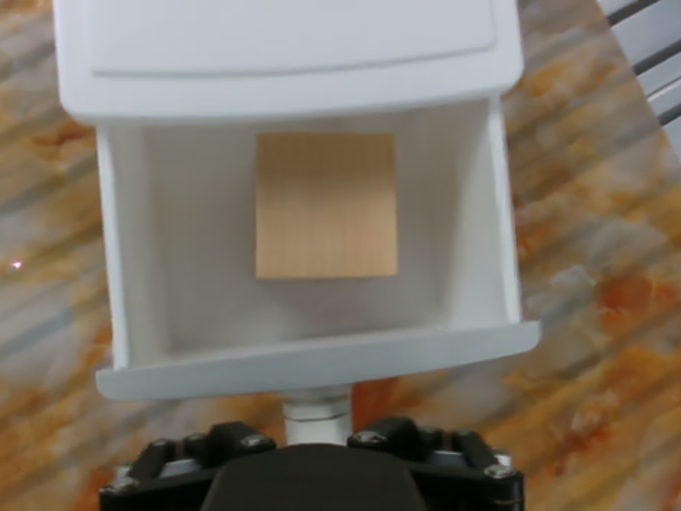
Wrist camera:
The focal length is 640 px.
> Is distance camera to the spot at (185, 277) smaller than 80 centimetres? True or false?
True.
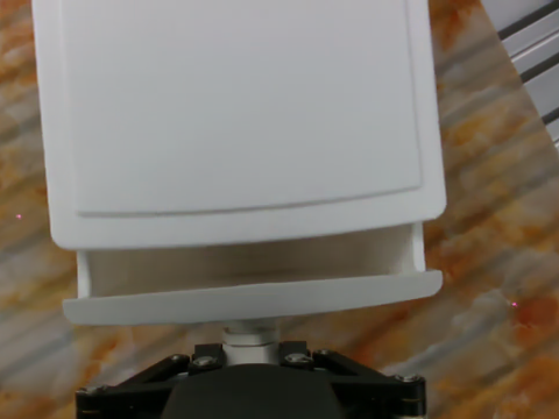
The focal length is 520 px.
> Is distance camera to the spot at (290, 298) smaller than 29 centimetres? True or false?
True.
